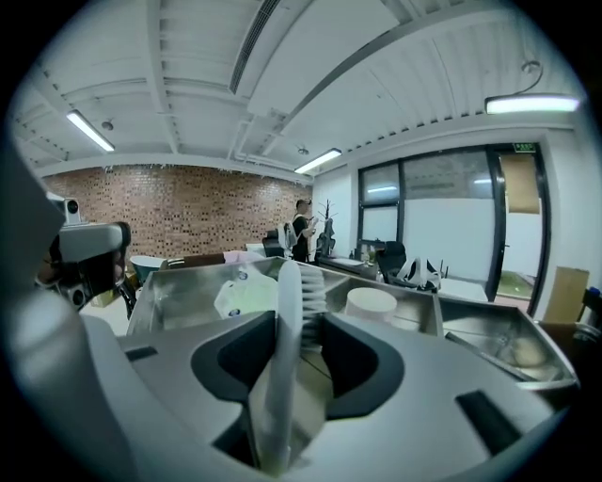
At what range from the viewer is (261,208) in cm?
353.3

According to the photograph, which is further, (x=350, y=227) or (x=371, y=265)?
(x=350, y=227)

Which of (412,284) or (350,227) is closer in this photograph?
(412,284)

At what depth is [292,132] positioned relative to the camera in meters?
2.206

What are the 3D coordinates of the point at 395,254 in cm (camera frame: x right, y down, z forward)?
(116.3, 17.6, 153.5)

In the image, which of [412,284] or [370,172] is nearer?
[412,284]

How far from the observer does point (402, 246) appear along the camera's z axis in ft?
5.089

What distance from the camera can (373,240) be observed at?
2.880 metres

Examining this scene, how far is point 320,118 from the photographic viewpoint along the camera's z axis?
1.820 meters

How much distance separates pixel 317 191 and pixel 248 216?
198.1 cm

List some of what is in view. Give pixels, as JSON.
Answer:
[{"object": "slim white plastic brush", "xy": [288, 324]}]

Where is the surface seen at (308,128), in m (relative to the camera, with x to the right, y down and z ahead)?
(0.146, -1.942, 2.104)

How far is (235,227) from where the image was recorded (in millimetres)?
3247

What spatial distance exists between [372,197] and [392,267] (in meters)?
1.933

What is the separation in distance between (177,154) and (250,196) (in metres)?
1.935

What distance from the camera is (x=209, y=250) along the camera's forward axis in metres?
2.976

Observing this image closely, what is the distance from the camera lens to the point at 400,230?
2353 mm

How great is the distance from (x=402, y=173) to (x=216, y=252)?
169.67 inches
